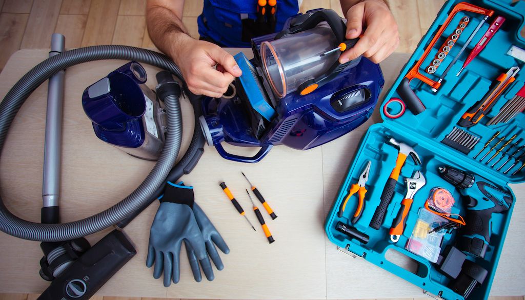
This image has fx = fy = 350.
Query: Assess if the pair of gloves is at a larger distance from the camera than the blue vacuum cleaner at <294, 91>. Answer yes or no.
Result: yes
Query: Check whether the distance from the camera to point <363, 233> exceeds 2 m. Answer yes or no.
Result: no
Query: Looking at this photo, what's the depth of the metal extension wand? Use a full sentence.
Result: The z-distance from the camera to the metal extension wand is 0.904 m.
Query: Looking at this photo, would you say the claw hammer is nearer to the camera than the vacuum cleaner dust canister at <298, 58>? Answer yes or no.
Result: no
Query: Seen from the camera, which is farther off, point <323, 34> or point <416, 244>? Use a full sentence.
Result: From the camera's viewpoint, the farther of point <323, 34> and point <416, 244> is point <416, 244>.
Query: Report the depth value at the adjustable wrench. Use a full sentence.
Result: The camera depth at the adjustable wrench is 0.889 m.
